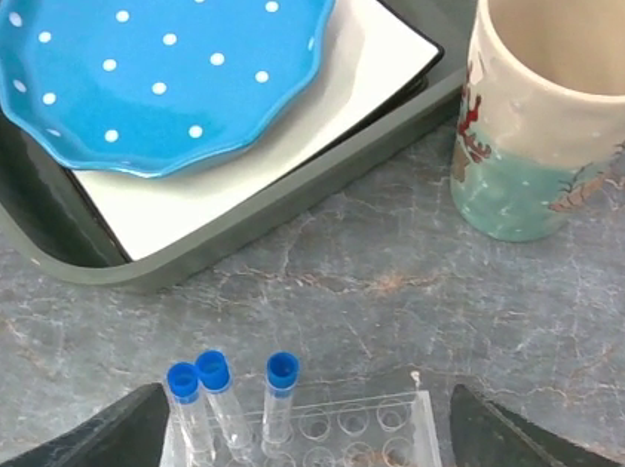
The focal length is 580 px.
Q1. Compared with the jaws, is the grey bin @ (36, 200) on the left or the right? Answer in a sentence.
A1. With respect to the fingers, the grey bin @ (36, 200) is located on the left.

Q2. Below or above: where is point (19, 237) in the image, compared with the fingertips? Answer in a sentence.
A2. Point (19, 237) appears above the fingertips in the image.

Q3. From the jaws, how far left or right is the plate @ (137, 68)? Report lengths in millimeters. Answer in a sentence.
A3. Measured left/right from the fingertips, the plate @ (137, 68) sits 99mm left.

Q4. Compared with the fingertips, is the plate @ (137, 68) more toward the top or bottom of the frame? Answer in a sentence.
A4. The plate @ (137, 68) is closer to the top edge than the fingertips.

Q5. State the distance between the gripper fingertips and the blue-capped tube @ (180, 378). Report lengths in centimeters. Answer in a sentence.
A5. The blue-capped tube @ (180, 378) lies roughly 10.6cm from the fingertips.

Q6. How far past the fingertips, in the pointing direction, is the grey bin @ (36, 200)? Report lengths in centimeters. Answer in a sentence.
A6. The remaining forward travel before the fingers are even with the grey bin @ (36, 200) is 20.1cm.

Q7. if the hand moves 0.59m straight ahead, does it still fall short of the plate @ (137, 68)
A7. Nope.

